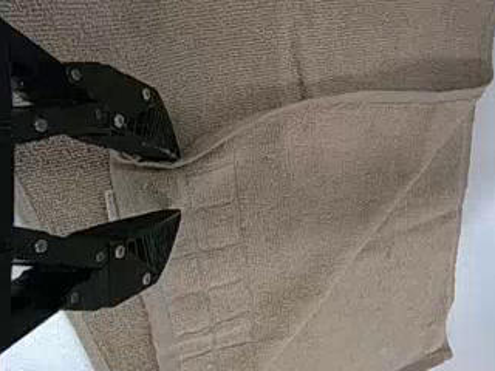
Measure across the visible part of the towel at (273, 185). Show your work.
Physical size ≈ 33.7 cm
Opposite edges: (22, 185), (464, 185)
Size in pixels = 464 − 22 = 442 px
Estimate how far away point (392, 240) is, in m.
0.30
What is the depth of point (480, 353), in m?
0.45
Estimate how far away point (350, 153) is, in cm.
25.1
